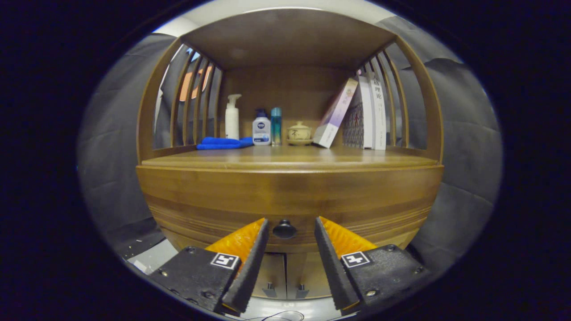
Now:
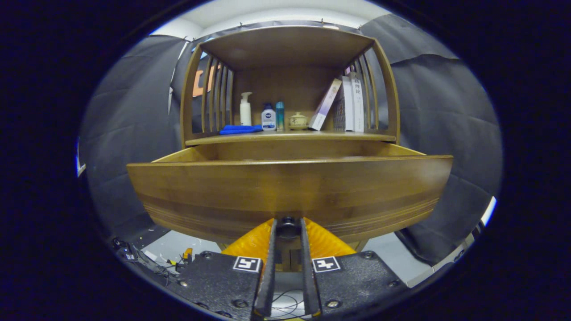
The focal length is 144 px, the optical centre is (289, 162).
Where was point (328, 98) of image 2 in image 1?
[341, 103]
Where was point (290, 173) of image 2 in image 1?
moved
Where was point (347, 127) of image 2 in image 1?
[365, 144]
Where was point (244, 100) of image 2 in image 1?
[231, 105]
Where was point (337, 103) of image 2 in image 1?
[352, 110]
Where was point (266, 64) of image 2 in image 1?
[262, 62]
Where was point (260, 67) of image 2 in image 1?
[254, 65]
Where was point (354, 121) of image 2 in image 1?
[375, 135]
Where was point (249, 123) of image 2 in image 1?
[235, 135]
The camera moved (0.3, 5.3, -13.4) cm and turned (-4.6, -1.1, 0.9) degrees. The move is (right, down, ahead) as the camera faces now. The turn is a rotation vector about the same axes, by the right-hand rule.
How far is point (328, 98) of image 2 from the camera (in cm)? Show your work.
Same point in image 1: (341, 103)
Lens distortion: too large to triangulate
Depth ≈ 43.4 cm
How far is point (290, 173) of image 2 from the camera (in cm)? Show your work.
Same point in image 1: it moved, so can't triangulate
Depth ≈ 12.3 cm
